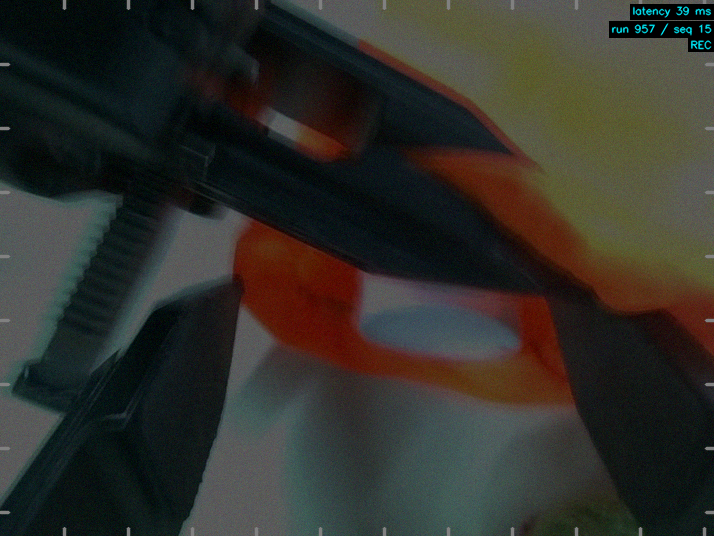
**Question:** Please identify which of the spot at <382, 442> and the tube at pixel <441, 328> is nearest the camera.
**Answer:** The tube at pixel <441, 328>.

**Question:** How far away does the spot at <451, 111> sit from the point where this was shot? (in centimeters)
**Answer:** Approx. 6.6 cm.

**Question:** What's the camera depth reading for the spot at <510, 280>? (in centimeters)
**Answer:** Approx. 7.2 cm.

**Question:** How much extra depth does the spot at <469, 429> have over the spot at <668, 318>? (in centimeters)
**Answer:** Approx. 5.3 cm.

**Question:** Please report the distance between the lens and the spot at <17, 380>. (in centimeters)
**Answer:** Approx. 7.0 cm.

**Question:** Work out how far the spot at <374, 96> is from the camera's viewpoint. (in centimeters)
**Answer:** Approx. 6.6 cm.

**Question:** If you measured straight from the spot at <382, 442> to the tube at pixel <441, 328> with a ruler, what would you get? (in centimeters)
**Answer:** Approx. 4.5 cm.

